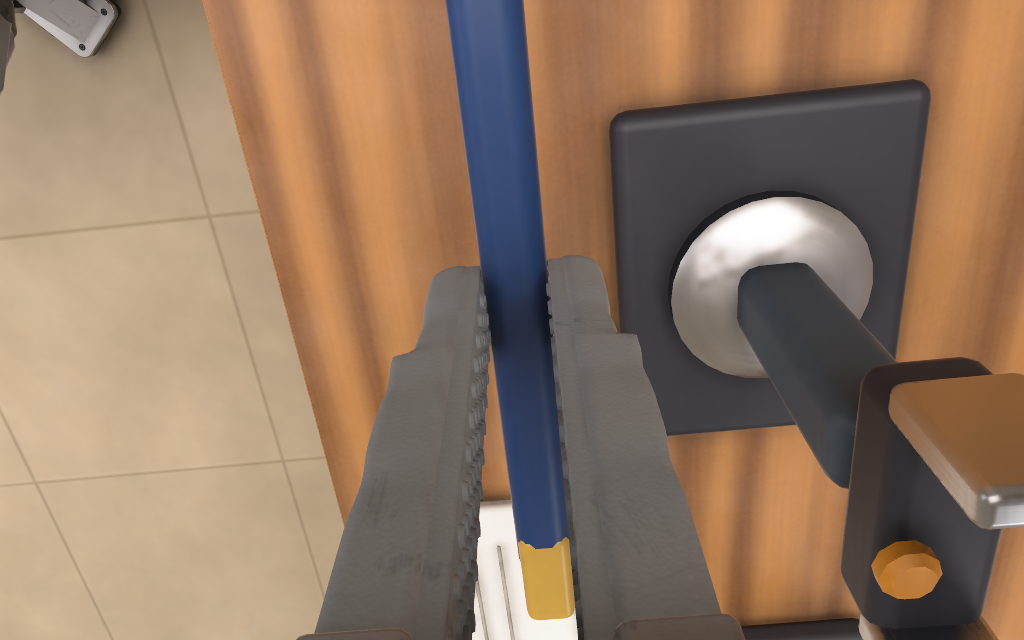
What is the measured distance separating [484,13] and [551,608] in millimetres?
146

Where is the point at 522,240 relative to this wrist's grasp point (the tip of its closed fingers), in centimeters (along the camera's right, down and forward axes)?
(0.1, -1.1, -1.6)

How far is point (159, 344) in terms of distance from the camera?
48.15 inches

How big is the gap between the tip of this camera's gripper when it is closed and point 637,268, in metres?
0.149

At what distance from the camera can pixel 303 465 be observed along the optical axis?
4.367 feet

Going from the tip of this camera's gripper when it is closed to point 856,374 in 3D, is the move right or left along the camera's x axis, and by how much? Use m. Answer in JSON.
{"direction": "right", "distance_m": 0.098}

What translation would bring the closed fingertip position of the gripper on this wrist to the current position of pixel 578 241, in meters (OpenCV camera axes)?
(0.027, -0.028, 0.149)

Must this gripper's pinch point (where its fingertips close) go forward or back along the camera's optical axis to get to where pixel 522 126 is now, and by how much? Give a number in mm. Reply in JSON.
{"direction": "back", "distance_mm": 26}

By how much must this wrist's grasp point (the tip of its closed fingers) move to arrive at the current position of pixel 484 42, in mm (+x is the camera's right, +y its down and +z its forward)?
(-6, -44, -34)

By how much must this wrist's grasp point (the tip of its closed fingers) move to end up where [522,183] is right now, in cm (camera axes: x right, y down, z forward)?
(0.1, -2.1, -2.1)

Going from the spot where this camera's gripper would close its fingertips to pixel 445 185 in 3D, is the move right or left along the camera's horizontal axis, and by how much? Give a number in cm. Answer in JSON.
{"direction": "left", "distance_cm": 2.8}

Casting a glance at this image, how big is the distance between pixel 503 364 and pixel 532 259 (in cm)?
2.6

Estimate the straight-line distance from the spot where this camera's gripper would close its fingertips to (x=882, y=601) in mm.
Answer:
122

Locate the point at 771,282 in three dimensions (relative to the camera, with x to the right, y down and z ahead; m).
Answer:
(0.095, -0.014, 0.278)

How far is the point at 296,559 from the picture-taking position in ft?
4.691

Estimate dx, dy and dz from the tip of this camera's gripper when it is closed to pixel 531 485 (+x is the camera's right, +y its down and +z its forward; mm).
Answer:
(3, 45, 12)

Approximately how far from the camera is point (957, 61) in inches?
11.21

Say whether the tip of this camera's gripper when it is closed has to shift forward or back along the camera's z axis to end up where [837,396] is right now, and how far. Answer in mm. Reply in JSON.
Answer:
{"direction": "forward", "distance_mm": 44}

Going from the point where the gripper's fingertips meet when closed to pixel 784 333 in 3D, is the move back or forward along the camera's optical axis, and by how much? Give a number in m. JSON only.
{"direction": "forward", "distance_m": 0.081}
